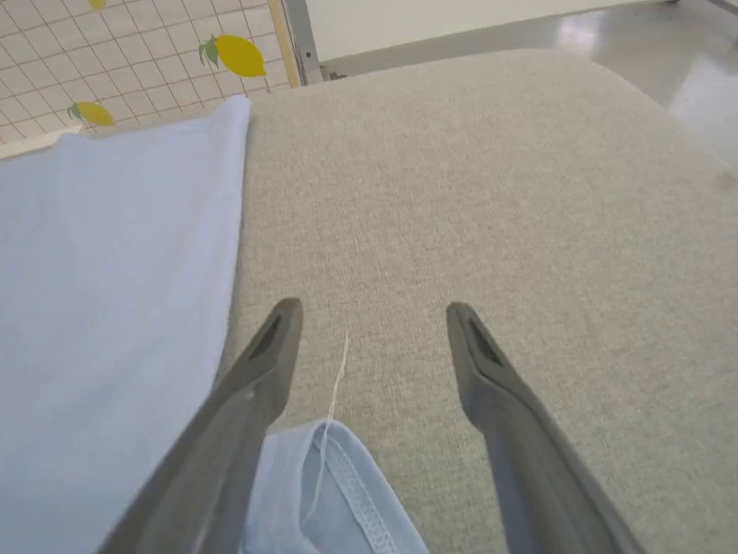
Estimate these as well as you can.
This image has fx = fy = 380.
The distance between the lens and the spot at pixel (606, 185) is 0.250 m.
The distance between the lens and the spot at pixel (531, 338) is 0.192 m.
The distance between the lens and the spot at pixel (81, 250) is 0.235 m.
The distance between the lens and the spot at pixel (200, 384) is 0.176 m.
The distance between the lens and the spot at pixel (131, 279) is 0.217 m.
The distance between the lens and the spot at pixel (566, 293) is 0.205 m.
